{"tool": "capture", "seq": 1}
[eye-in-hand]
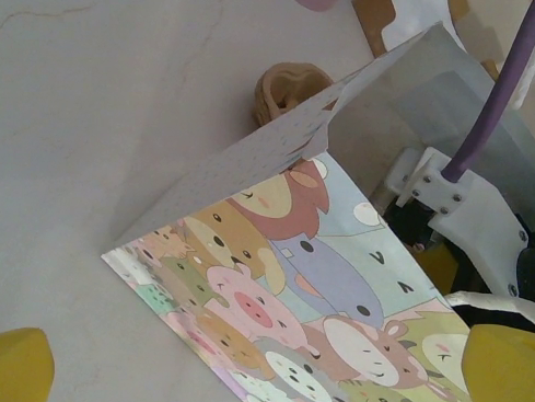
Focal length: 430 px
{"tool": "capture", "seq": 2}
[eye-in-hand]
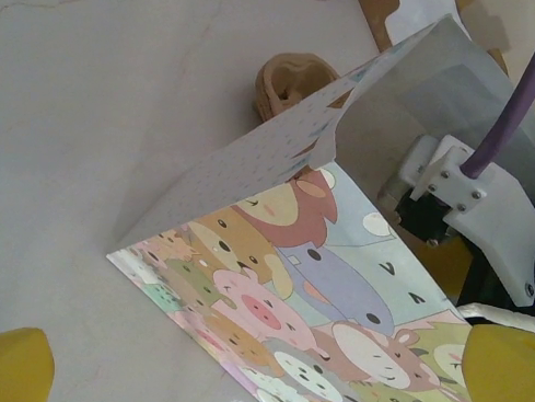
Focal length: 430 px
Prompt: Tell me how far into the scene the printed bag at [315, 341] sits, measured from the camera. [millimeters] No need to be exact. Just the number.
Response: 231

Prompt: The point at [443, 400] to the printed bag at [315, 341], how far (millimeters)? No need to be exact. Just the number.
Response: 65

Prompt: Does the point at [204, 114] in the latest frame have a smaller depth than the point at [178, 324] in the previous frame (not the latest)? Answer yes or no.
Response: no

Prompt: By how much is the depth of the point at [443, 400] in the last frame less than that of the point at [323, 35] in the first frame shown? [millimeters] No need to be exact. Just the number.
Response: 366

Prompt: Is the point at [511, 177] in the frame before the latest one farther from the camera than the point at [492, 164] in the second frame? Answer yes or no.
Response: yes

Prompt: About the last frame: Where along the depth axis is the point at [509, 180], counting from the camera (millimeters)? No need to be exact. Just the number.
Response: 208

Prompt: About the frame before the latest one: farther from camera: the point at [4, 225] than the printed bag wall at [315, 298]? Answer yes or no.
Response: yes

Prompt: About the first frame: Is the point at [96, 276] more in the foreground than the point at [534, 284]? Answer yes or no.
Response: no

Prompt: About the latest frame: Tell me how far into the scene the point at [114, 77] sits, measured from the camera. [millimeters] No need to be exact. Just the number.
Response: 376

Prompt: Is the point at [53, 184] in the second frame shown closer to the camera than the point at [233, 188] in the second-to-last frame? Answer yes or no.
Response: no

